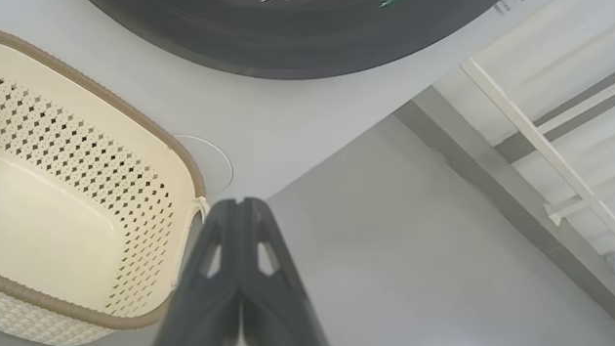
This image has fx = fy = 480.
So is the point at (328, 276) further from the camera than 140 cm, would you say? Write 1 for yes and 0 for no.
0
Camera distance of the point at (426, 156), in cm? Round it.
144 cm
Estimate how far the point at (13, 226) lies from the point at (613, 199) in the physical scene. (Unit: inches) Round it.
75 in
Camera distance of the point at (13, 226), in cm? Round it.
46 cm
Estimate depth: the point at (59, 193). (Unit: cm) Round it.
51 cm
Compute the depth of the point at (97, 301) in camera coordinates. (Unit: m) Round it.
0.48 m
